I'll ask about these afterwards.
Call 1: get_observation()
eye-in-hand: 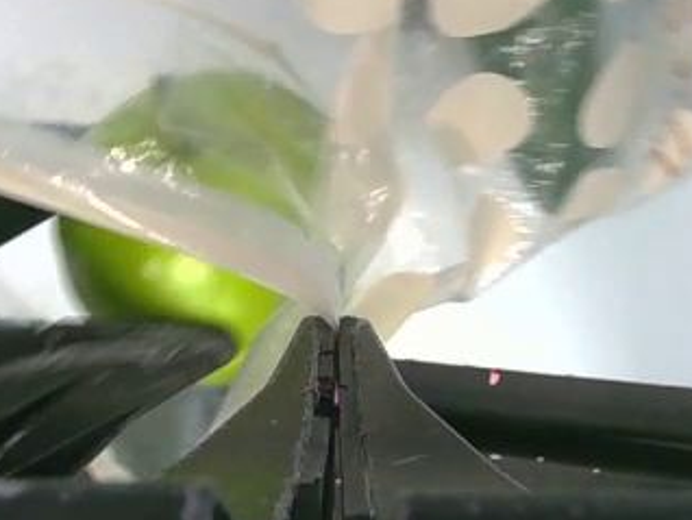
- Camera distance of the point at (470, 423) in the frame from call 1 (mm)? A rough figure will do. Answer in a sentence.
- Measured from the camera, the point at (470, 423) in the frame from call 1 is 391 millimeters away.
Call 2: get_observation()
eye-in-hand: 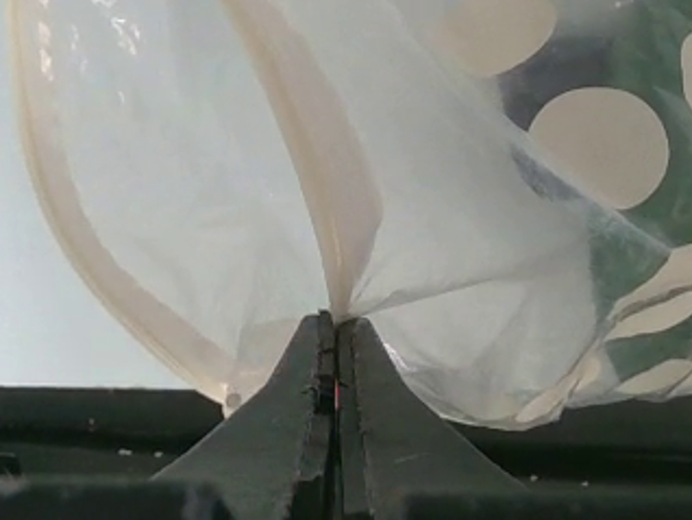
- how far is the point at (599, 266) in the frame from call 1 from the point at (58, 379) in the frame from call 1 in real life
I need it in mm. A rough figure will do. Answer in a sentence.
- The point at (58, 379) in the frame from call 1 and the point at (599, 266) in the frame from call 1 are 216 millimeters apart.
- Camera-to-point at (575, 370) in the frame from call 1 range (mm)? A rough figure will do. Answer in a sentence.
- The distance from the camera to the point at (575, 370) in the frame from call 1 is 350 millimeters.
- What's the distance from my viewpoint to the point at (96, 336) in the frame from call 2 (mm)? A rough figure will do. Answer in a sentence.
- The point at (96, 336) in the frame from call 2 appears at a camera distance of 518 millimeters.
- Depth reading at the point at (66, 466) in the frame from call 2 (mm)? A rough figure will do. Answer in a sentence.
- Measured from the camera, the point at (66, 466) in the frame from call 2 is 563 millimeters away.
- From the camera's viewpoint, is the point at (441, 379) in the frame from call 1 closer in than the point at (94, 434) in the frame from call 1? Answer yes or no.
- No.
